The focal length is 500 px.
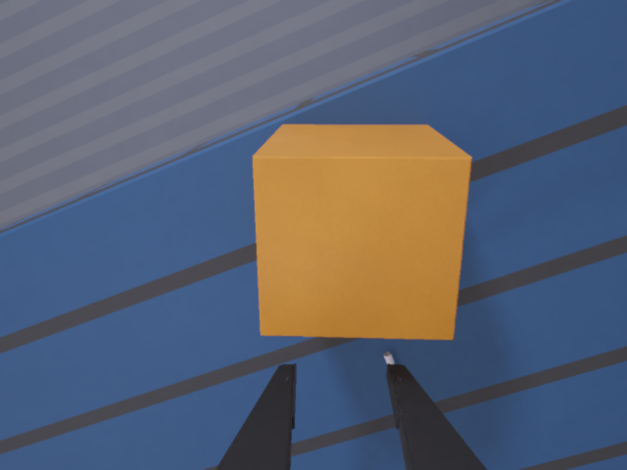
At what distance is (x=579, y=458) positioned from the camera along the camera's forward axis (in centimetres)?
21.0

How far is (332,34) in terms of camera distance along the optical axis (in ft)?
2.586

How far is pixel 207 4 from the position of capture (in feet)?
2.571

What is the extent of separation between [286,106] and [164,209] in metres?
0.677

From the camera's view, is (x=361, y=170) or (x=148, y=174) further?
(x=148, y=174)

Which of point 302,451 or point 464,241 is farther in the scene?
point 302,451

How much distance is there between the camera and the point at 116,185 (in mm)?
183

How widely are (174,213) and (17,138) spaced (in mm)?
847

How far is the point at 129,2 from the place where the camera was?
0.789 meters

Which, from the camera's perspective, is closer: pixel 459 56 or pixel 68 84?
pixel 459 56

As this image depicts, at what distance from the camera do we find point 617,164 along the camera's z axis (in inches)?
6.68

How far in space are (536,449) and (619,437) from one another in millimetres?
34

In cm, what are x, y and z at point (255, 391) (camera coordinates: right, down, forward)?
(-2.4, 6.5, 20.8)

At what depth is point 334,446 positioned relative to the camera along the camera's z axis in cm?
21.5

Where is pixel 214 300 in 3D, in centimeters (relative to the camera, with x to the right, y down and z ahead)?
(-3.9, 2.6, 19.5)

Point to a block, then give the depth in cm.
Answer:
(360, 231), 11.8 cm

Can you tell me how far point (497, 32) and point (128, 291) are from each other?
6.35 inches

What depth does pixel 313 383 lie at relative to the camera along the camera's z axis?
20.5 centimetres
